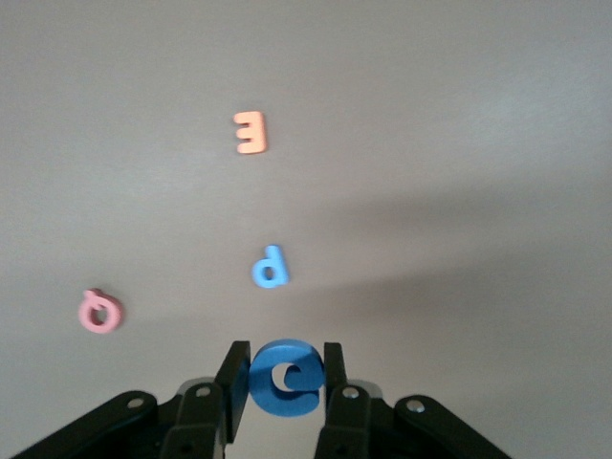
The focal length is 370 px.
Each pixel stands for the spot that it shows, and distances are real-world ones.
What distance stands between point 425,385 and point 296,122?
248mm

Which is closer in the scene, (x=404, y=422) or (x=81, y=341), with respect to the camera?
(x=404, y=422)

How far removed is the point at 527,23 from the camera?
0.936 ft

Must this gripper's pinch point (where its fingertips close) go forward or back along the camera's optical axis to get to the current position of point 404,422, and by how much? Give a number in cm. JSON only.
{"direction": "back", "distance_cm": 6.0}

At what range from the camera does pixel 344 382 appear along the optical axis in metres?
0.124

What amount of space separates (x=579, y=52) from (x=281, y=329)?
325mm

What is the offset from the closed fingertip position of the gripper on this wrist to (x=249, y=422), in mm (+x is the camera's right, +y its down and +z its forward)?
(-43, 105, 163)

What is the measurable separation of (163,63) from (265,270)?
0.606 feet

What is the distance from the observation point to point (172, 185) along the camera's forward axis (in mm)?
305

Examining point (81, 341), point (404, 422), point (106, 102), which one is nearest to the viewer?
point (404, 422)

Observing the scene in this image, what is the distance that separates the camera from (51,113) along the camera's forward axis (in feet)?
0.984

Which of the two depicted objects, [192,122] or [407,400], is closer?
[407,400]

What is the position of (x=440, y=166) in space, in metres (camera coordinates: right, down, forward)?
(0.106, -0.054, 0.299)

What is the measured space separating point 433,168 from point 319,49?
0.131 m

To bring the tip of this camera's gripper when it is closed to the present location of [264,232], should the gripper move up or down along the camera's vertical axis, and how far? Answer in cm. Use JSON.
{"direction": "up", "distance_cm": 6.3}

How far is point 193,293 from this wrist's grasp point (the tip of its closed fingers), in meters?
0.174

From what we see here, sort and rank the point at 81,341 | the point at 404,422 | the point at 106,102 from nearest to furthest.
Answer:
the point at 404,422
the point at 106,102
the point at 81,341

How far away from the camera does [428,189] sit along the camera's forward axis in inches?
11.86

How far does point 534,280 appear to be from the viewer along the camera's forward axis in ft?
1.011

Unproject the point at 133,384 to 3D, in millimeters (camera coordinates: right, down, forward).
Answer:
(-155, 134, 325)

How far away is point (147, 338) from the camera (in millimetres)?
320

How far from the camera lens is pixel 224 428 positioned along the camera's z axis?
0.118 m

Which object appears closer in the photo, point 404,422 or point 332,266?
point 404,422

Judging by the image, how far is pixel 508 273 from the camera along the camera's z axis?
30.8cm

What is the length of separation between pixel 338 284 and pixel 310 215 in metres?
0.063

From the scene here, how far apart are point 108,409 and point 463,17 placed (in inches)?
13.17

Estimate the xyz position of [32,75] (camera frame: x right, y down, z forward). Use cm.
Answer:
(-22.3, -12.8, 29.7)
